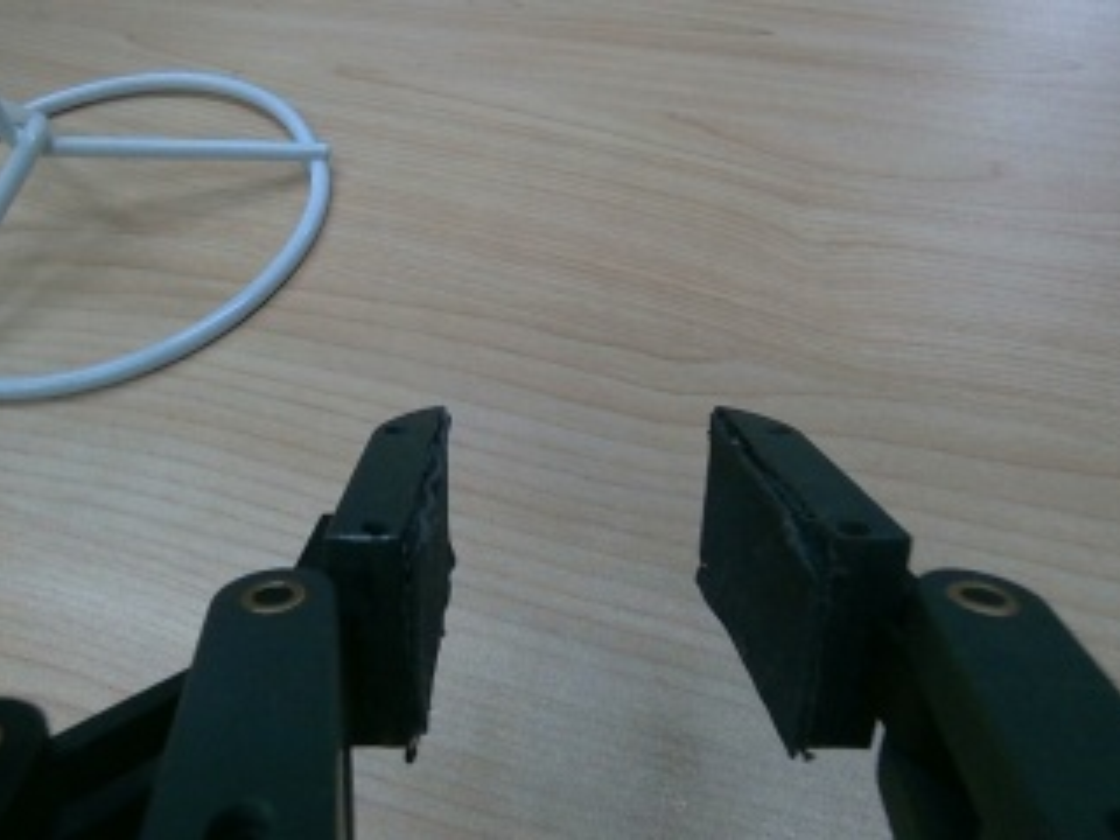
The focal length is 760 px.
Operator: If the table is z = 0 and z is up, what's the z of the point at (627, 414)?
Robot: 0.0 cm.
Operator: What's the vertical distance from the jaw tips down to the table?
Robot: 4.5 cm.
